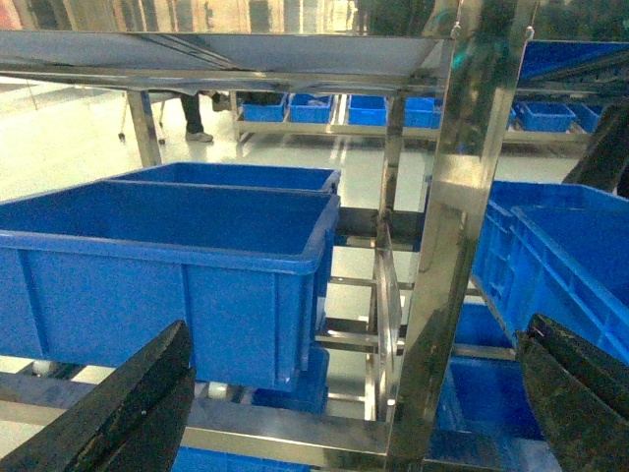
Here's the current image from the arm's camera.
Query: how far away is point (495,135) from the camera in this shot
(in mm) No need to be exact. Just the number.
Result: 229
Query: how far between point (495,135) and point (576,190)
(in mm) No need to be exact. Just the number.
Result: 938
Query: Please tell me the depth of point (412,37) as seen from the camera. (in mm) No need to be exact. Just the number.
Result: 212
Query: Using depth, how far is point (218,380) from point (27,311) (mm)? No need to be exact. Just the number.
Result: 240
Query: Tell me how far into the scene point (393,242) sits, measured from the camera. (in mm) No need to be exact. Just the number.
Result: 1093
